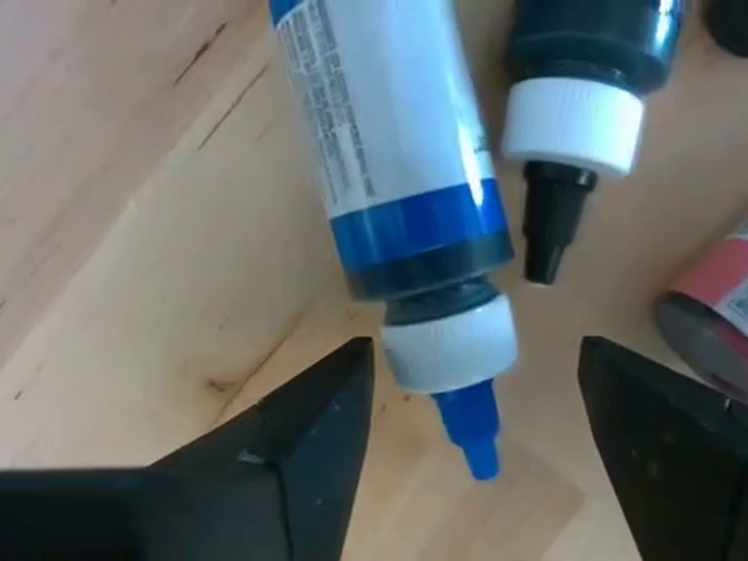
If a push sent the blue-banded bottle located at (x=398, y=142) sliding toward the dark bottle located at (x=591, y=49), which direction would it head from the camera's viewpoint, right or left?
A) left
B) right
Answer: B) right
Suppose the gripper picks items starting from the bottom of the frame and working up. Which of the blue-banded bottle located at (x=398, y=142) or the dark bottle located at (x=591, y=49) does it pick first?
A) the blue-banded bottle
B) the dark bottle
Answer: A) the blue-banded bottle
Which one, the dark bottle located at (x=591, y=49) or the blue-banded bottle located at (x=398, y=142), is not the rightmost of the two?
A) the blue-banded bottle
B) the dark bottle
Answer: A) the blue-banded bottle
